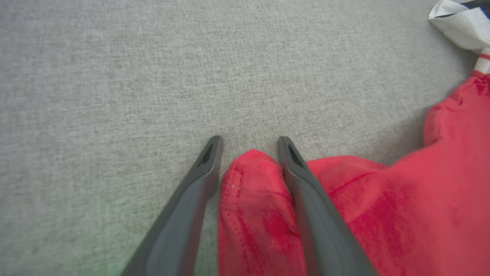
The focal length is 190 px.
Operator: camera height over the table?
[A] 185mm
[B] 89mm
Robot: B
